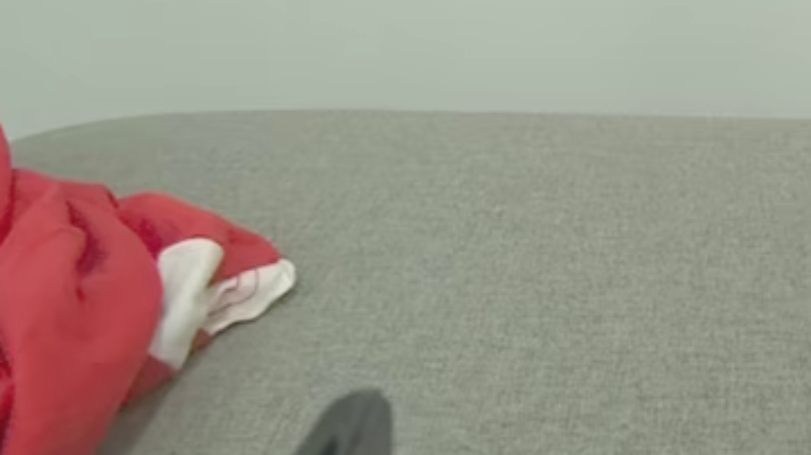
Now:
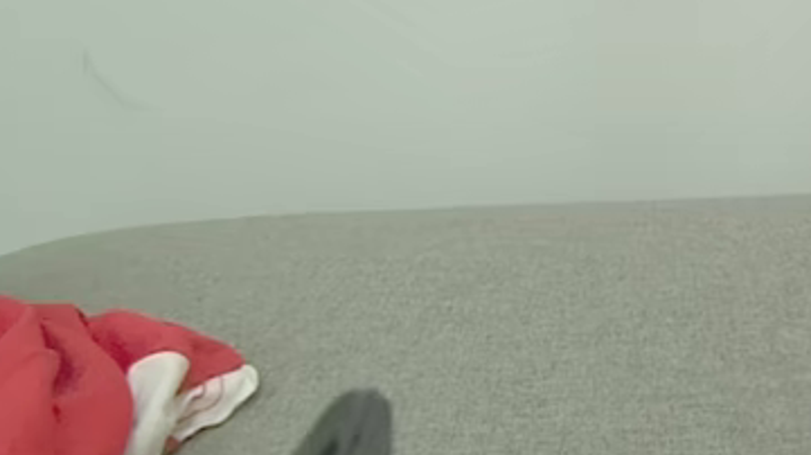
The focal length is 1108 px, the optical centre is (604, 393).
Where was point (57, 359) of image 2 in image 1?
[83, 238]
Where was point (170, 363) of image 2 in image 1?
[203, 252]
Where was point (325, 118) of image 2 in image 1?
[372, 11]
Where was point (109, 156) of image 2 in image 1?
[145, 39]
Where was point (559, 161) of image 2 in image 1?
[615, 72]
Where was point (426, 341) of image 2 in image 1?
[476, 246]
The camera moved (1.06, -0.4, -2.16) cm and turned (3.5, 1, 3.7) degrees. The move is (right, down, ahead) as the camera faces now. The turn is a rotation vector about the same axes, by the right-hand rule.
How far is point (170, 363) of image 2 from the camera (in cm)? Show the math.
In image 1: (203, 252)
Lens distortion: small
Corrected for the turn = (203, 252) rotated by (-3.5, -1, -3.7) degrees = (177, 346)
Shift in y = 346 - 363 = -17 px
Pixels from centre = 346 - 393 = -47 px
Depth = (focal length × move down - pixels from centre × move ahead) / shift = (1108 × (-0.4) - (-47) × (-2.16)) / (-17) = (-443.2 - 101.52) / (-17) = -544.72 / (-17) = 32.0 cm
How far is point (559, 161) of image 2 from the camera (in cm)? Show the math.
In image 1: (615, 72)
Lens distortion: small
Corrected for the turn = (615, 72) rotated by (-3.5, -1, -3.7) degrees = (577, 145)
Shift in x = 577 - 559 = 18 px
Pixels from centre = 577 - 604 = -27 px
Depth = (focal length × move right - pixels from centre × move ahead) / shift = (1108 × 1.06 - (-27) × (-2.16)) / 18 = (1174.48 - 58.32) / 18 = 1116.16 / 18 = 62.0 cm
